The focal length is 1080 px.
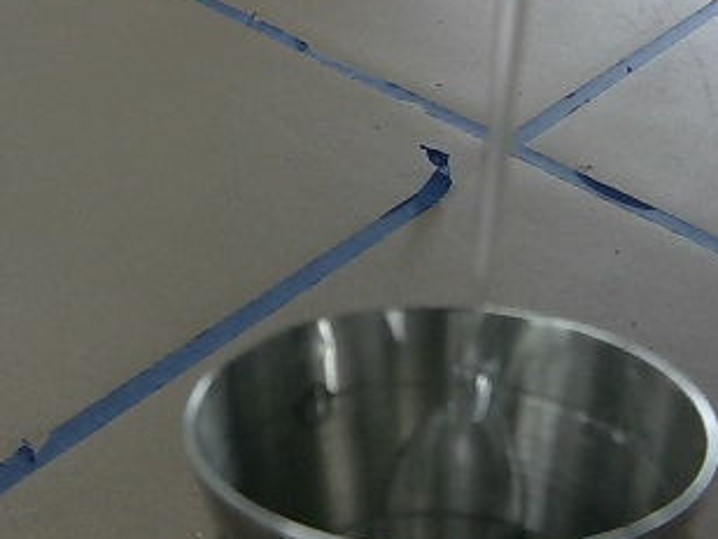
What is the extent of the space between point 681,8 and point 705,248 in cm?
24.5

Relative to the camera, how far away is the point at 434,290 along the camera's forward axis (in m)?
0.426

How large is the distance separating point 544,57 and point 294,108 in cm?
15.0

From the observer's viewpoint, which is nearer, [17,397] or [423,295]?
[17,397]

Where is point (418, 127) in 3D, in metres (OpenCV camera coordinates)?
(0.029, -0.069, 0.521)

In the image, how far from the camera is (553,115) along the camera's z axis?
538mm

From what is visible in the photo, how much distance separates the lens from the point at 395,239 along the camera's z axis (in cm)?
45.0

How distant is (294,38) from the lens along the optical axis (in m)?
0.584

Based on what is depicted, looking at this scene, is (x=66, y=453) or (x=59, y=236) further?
(x=59, y=236)

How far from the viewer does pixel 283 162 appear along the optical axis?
489mm

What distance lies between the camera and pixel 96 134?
1.627 ft

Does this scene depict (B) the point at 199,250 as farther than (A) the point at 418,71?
No

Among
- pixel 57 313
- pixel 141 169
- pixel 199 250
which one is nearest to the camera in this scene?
pixel 57 313

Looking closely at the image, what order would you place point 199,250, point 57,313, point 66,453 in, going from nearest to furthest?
point 66,453 < point 57,313 < point 199,250

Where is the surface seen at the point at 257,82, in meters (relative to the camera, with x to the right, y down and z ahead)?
(-0.051, -0.094, 0.542)

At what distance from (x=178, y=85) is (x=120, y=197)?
3.91 inches

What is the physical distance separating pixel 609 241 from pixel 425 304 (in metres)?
0.092

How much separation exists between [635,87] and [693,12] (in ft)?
0.371

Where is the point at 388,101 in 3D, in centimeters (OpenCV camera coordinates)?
(1.5, -8.4, 53.6)

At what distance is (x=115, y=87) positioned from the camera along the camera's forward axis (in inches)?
20.90

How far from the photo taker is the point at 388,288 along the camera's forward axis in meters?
0.426

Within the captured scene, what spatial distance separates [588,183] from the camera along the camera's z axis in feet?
1.617

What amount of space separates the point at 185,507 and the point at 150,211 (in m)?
0.153
